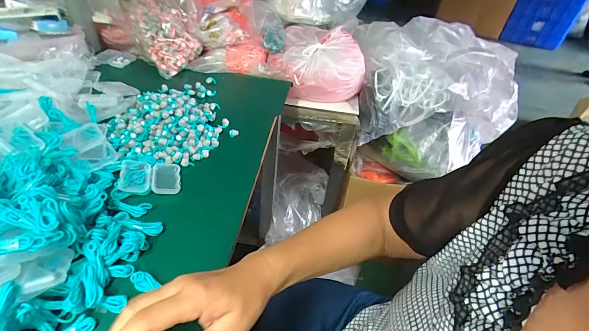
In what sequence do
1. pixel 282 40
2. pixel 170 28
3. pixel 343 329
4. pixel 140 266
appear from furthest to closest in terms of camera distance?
1. pixel 282 40
2. pixel 170 28
3. pixel 343 329
4. pixel 140 266

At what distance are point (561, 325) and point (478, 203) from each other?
0.116 metres

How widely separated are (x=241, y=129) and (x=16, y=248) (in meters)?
0.593

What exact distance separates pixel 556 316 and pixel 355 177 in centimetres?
76.8

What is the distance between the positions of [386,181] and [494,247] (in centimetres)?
76.8

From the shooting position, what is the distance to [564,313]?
0.586ft

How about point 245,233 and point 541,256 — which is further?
point 245,233

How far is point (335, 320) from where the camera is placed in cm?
46.5

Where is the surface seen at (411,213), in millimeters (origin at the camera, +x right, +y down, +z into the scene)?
(126, 51, 347)

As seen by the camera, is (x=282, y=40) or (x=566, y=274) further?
(x=282, y=40)

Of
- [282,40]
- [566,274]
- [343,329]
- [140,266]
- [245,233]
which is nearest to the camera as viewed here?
[566,274]

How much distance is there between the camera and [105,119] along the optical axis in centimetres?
54.3

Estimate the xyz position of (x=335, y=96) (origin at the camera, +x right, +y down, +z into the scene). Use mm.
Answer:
(101, -172, 804)

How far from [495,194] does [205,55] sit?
68.3cm

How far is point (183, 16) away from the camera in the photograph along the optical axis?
26.97 inches

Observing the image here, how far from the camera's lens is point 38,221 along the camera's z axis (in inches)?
12.20

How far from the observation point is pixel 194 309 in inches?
9.58

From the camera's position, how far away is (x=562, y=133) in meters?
0.246

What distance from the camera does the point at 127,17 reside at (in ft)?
2.482

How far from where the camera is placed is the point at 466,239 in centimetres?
27.7

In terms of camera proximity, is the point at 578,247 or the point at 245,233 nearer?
the point at 578,247

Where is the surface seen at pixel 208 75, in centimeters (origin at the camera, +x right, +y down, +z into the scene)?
(-19.3, -20.3, 72.6)

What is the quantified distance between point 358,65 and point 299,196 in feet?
1.485
